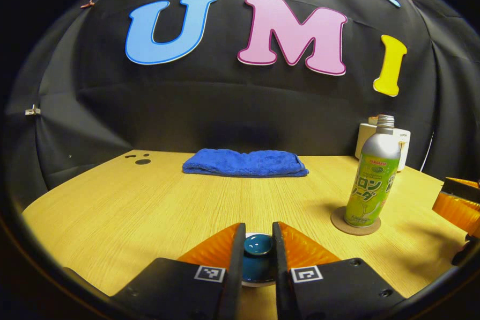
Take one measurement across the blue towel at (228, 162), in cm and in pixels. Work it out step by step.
Real size ≈ 33.6 cm
Opposite edges: (185, 162), (303, 164)
Apparent size = √((303 − 185)² + (164 − 162)²) = 118 px
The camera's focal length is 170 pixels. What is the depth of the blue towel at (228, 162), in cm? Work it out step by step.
Depth = focal length × real size ÷ apparent size = 170 × 33.6 ÷ 118 = 48.4 cm
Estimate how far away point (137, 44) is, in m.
0.375
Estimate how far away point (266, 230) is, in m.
0.229
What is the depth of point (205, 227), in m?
0.222
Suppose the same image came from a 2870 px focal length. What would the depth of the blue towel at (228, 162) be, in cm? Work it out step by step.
Depth = focal length × real size ÷ apparent size = 2870 × 33.6 ÷ 118 = 817.2 cm
